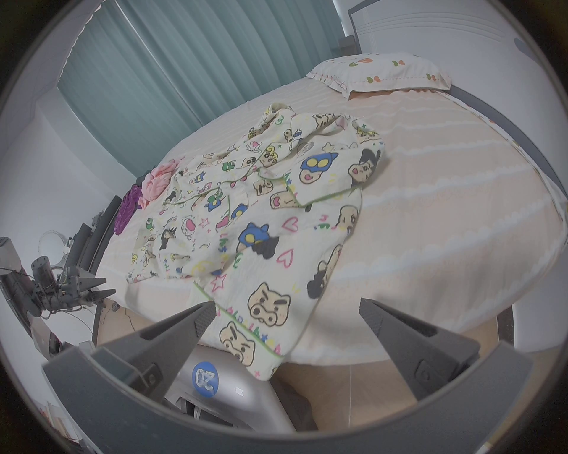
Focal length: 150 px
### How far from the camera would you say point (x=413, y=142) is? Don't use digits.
seven inches

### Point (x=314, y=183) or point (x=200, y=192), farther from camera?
point (x=200, y=192)

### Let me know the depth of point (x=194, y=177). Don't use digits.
sixteen inches

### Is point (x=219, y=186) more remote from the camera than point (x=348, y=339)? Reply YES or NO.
YES

